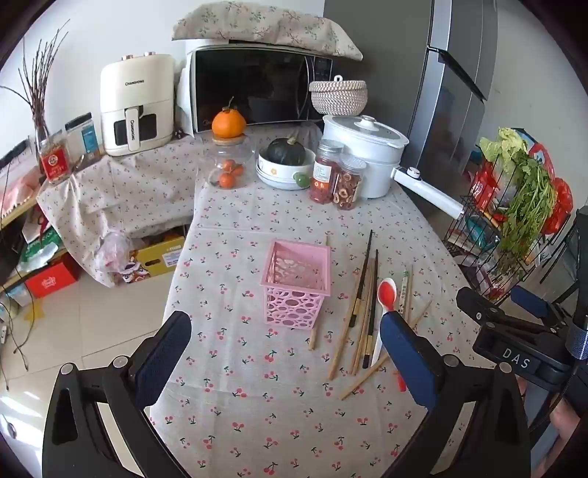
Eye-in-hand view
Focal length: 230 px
Prompt: Give me the range from the camera to pixel (x=392, y=102). Use centimeters.
Response: Roughly 63.0 cm.

Prompt: Give me the range from the camera to pixel (x=253, y=162). Use centimeters.
Response: Roughly 57.9 cm.

Prompt: Give me the range from the camera to pixel (x=371, y=235). Use centimeters.
Response: Roughly 48.1 cm.

Prompt: Give me the range from the camera to pixel (x=445, y=293). Use centimeters.
Response: Roughly 36.8 cm.

